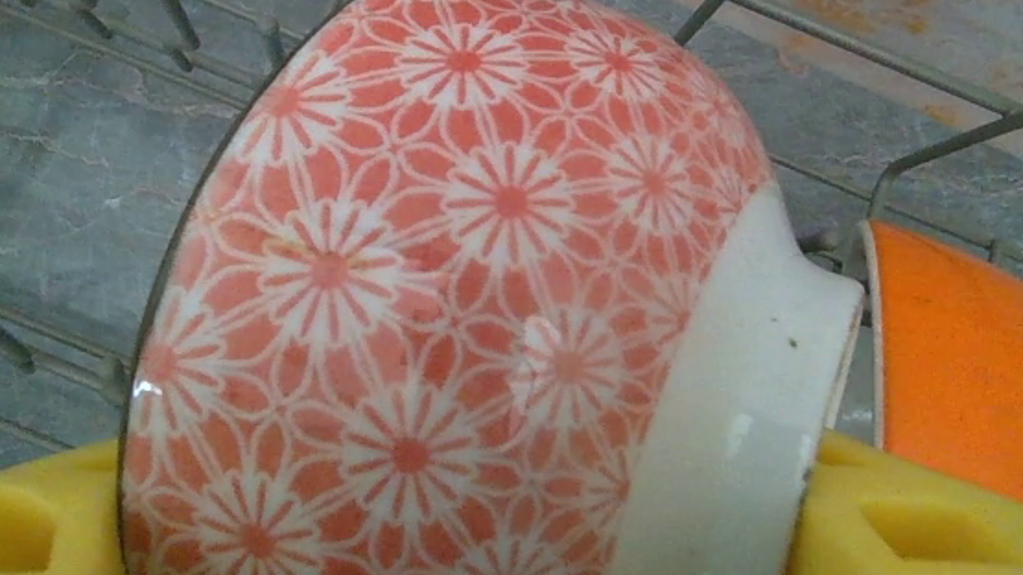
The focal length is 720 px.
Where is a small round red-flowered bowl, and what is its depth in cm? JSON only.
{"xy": [450, 310], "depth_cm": 6.5}
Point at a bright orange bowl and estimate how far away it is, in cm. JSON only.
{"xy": [966, 365], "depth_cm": 12.6}
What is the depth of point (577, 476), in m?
0.065
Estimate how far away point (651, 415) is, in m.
0.067
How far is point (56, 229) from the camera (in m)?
0.256
